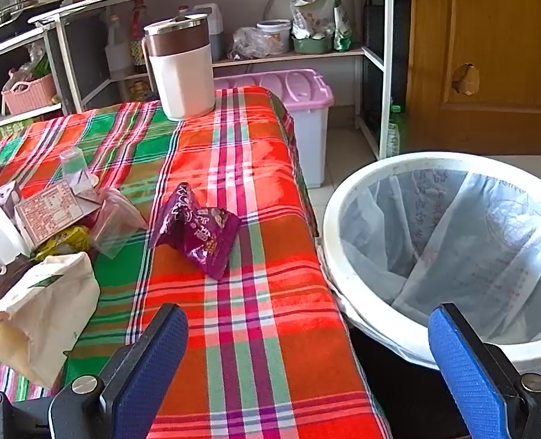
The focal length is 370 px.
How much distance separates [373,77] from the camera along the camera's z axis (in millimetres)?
1253

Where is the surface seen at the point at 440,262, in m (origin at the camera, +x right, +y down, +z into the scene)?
(0.191, 0.050, 0.379)

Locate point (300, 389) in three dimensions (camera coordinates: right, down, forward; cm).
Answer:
(1.4, 8.8, 17.4)

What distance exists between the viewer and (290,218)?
285mm

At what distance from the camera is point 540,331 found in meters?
0.268

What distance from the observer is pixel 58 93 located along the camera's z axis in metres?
0.970

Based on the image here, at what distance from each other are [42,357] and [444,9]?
1.312 metres

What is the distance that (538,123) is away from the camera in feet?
3.866

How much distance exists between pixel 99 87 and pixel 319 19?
827 mm

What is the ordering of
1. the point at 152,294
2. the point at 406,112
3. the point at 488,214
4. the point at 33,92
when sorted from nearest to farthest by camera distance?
1. the point at 152,294
2. the point at 488,214
3. the point at 33,92
4. the point at 406,112

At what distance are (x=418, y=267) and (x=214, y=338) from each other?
0.907ft

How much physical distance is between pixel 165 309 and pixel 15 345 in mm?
137

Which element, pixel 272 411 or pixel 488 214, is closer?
pixel 272 411

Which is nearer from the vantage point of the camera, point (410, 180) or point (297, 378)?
point (297, 378)

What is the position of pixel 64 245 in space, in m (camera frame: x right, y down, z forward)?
(-0.155, 0.019, 0.241)

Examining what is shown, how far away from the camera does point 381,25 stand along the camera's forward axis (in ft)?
3.643

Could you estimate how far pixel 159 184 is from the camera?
0.341 m

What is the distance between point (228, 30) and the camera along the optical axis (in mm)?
1271

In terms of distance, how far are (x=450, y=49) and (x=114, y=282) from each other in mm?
1254

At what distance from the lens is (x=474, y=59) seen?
1060 millimetres

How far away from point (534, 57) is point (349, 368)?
1.446 metres

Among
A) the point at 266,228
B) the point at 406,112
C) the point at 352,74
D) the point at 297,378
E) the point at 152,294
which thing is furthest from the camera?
the point at 352,74

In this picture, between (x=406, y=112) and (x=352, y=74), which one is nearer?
(x=406, y=112)
